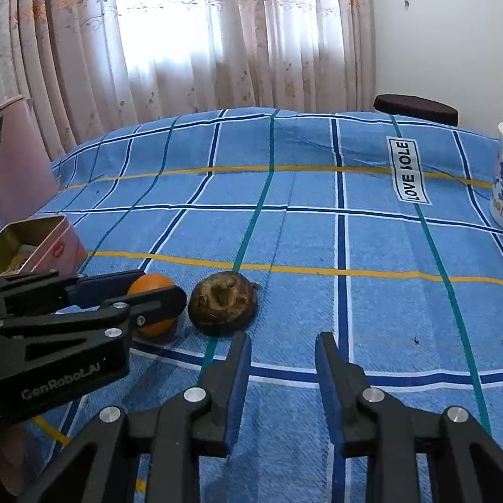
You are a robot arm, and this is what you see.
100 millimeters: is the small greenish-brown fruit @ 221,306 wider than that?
no

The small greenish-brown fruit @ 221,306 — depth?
158 millimeters

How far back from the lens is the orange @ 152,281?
160 millimeters

